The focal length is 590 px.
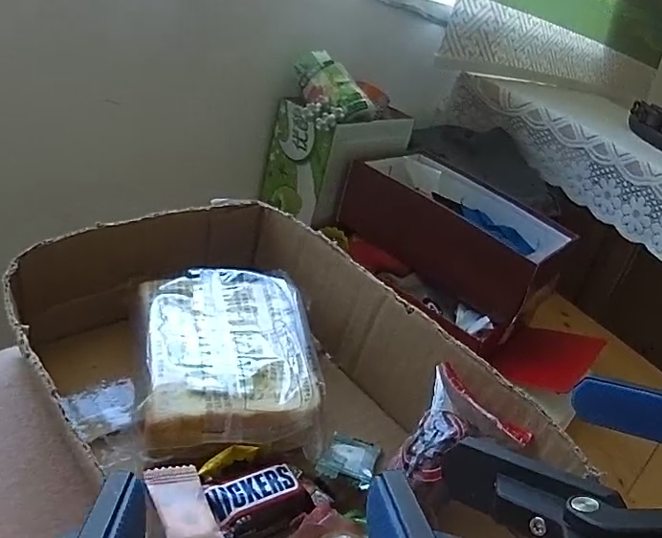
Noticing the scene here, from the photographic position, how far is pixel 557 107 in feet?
3.485

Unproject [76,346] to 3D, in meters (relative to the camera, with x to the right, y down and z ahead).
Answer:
(-0.139, 0.041, 0.299)

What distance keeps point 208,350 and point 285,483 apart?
7.0cm

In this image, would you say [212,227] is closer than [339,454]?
No

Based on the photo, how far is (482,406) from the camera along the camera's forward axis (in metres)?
0.268

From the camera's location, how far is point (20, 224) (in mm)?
644

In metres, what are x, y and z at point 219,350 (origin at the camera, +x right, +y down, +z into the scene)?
(-0.050, 0.037, 0.261)

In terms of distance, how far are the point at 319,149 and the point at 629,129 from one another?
0.770 metres

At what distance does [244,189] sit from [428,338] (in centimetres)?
65.1

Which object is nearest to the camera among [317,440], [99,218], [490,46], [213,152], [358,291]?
[317,440]

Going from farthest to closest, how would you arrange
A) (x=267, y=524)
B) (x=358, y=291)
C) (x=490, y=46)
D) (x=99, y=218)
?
(x=490, y=46) > (x=99, y=218) > (x=358, y=291) > (x=267, y=524)

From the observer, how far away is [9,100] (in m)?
0.562

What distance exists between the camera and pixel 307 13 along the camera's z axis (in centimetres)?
80.1

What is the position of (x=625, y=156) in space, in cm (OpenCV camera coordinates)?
(52.1, -20.7, 93.6)

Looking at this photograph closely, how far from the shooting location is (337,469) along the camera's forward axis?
24.7 cm

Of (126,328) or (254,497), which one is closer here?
(254,497)

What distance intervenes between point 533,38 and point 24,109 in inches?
41.53

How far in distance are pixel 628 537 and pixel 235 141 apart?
31.35 inches

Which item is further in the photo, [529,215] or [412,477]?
[529,215]

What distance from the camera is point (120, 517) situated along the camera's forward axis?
0.309 feet

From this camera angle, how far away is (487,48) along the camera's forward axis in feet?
3.583

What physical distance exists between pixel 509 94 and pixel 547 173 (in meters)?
0.167

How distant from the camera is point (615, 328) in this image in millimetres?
1322
